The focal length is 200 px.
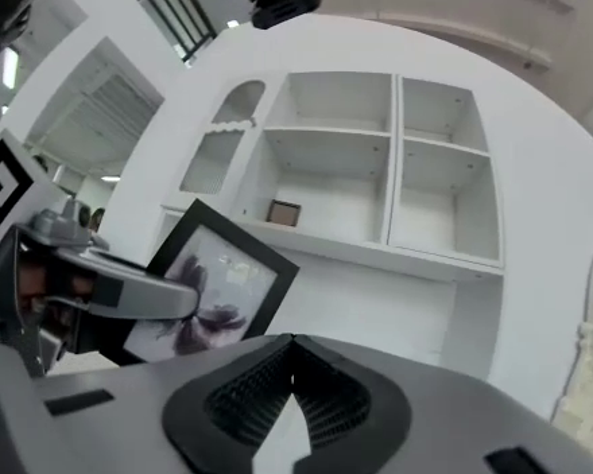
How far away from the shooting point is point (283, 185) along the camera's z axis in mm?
806

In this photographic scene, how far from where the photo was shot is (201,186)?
0.582 metres

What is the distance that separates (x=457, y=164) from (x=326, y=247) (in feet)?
1.507

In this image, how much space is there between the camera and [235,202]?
0.541 metres

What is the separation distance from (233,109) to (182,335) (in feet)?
2.552

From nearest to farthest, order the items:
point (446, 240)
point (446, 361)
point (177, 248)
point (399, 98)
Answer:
point (177, 248), point (446, 361), point (399, 98), point (446, 240)

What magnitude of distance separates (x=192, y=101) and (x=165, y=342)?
67.83 inches

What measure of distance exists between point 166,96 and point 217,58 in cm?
58.4

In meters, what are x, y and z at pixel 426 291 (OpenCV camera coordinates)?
(0.420, 0.175, 0.582)

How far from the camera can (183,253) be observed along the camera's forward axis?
14.5 centimetres

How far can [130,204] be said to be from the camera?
1.077m

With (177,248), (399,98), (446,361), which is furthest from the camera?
(399,98)

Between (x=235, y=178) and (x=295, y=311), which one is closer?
(x=235, y=178)

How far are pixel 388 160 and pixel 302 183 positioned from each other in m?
0.375

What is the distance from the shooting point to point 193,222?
0.496ft

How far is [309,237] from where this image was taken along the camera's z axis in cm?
48.1

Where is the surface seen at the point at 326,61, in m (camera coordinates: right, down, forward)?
(0.191, -1.114, 1.053)

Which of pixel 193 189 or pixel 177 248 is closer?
pixel 177 248

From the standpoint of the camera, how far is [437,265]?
1.347 ft

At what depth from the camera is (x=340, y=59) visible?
103.0 cm

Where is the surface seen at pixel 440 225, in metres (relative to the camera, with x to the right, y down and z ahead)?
(0.494, -0.041, 0.618)

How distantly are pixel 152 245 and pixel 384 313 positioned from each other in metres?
0.781
